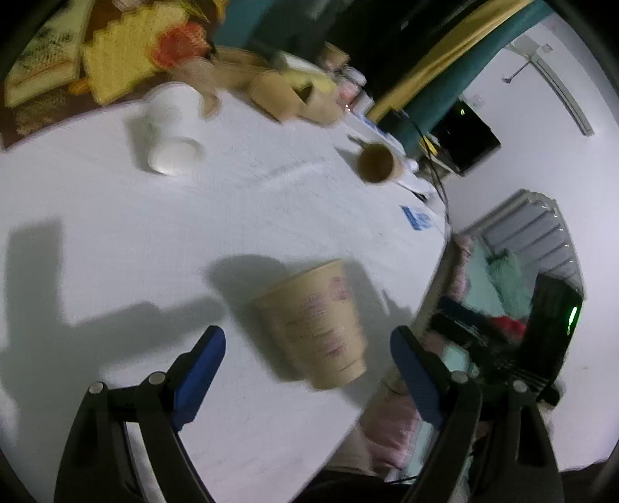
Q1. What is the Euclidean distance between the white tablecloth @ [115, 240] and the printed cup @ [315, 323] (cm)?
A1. 17.7 centimetres.

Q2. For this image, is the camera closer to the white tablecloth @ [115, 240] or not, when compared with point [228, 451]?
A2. No.

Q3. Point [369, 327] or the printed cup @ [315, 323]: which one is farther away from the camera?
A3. Point [369, 327].

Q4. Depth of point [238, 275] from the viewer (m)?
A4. 0.204 metres.

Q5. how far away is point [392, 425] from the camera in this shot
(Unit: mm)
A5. 530 millimetres.

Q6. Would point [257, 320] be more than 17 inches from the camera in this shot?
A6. No.

